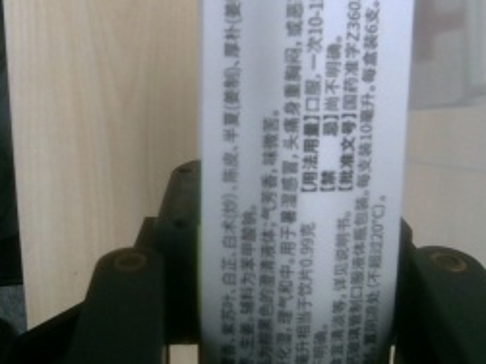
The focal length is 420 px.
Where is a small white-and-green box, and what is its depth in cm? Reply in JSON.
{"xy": [303, 155], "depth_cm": 6.1}
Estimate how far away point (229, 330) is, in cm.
6.8
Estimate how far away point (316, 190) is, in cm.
6.3
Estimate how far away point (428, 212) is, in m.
0.251
